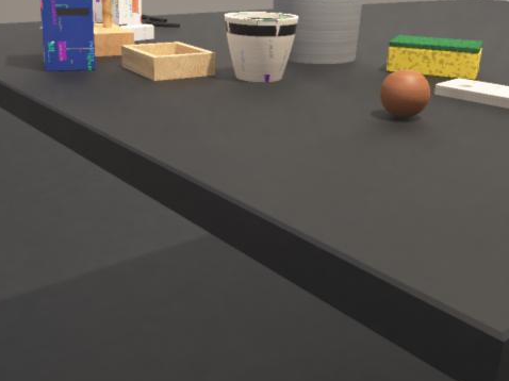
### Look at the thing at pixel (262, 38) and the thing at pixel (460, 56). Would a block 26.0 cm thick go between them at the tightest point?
No

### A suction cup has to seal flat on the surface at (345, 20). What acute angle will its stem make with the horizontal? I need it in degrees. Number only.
2

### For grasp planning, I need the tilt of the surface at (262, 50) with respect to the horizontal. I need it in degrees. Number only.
77

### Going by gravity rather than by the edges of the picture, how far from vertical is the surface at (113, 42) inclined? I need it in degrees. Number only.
0

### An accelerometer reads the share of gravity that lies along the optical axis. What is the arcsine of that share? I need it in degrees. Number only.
22

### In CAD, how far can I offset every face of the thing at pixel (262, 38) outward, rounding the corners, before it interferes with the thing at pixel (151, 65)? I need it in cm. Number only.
1.7

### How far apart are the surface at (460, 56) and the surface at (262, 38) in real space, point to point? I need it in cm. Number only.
22.5

